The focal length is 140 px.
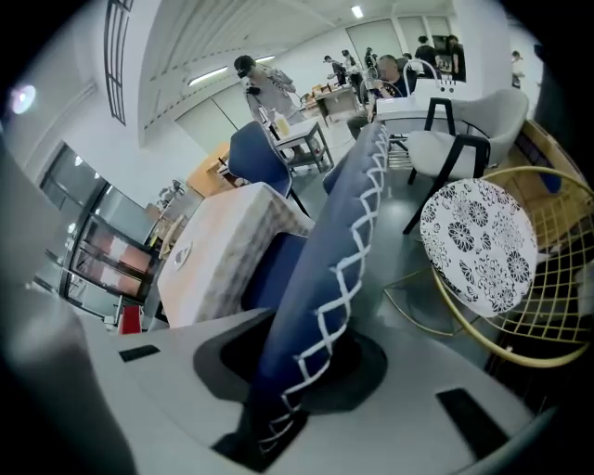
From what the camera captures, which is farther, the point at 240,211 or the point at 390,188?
the point at 390,188

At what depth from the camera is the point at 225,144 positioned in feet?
12.581

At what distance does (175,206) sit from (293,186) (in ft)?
10.707

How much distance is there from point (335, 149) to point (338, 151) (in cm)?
10.0

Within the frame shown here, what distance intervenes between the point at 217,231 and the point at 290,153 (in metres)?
1.664

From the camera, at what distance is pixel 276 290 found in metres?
0.501

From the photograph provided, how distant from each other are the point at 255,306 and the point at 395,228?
90.8 cm

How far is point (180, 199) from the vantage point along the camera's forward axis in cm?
298.2

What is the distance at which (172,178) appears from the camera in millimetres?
3022

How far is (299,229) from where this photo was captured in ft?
2.174

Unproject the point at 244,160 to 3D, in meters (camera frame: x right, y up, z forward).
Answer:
(-0.304, 0.504, 0.794)

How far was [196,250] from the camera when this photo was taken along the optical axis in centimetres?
50.0

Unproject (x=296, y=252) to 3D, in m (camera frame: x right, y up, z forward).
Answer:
(0.015, -0.049, 0.543)

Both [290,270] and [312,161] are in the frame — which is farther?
[312,161]

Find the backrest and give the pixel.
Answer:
(325, 251)

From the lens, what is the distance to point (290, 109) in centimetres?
115.9

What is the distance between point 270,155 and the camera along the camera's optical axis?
26.76 inches

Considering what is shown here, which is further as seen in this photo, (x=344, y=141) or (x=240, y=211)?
(x=344, y=141)
